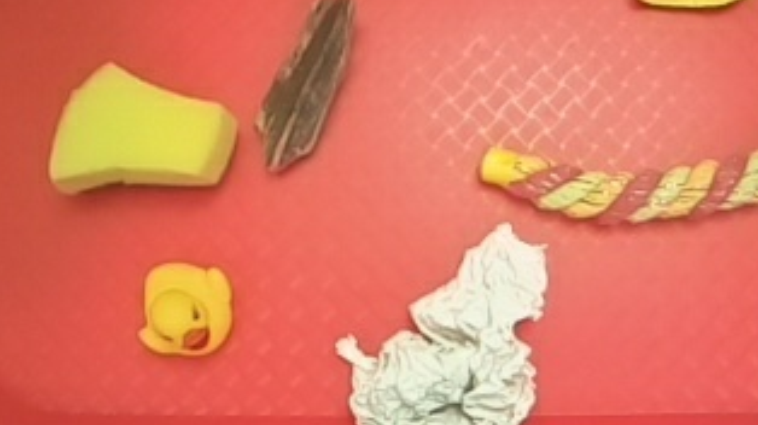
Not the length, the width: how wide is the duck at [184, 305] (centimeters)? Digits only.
2.8
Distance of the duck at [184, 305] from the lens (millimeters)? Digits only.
261
